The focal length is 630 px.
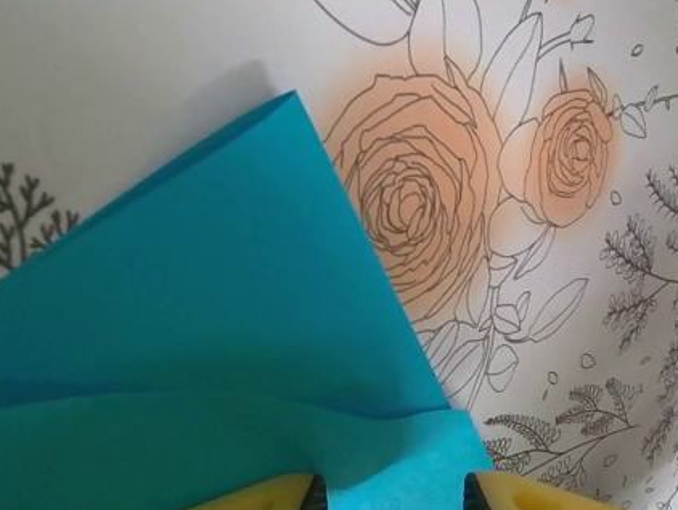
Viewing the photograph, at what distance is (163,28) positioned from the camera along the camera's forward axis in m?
0.068

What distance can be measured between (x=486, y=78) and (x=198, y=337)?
0.195 feet

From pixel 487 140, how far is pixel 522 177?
0.040ft

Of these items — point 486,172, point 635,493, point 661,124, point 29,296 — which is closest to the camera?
point 29,296

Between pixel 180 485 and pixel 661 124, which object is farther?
pixel 661 124

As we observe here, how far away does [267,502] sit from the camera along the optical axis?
8.0 centimetres

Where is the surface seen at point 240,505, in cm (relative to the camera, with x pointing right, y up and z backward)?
(-1.2, -3.1, -7.9)

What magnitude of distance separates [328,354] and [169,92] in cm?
4.0

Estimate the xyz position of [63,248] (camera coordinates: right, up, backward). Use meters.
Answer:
(-0.028, 0.001, -0.066)

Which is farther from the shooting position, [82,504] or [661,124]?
[661,124]

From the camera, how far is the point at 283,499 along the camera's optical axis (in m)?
0.080

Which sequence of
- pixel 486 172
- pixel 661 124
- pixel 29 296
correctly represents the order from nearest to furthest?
pixel 29 296 → pixel 486 172 → pixel 661 124

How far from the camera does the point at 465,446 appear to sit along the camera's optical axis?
110 millimetres

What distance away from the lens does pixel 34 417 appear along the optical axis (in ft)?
0.219

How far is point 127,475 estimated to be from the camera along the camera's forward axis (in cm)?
7.3

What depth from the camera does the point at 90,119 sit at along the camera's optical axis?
65 millimetres

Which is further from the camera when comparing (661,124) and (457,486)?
(661,124)

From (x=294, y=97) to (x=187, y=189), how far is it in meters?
0.017

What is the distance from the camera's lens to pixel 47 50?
6.2cm

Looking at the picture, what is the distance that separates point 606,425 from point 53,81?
0.141 m

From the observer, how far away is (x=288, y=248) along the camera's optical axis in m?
0.081

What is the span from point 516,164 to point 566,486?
0.083 m

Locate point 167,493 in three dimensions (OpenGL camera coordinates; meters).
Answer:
(-0.021, -0.029, -0.076)
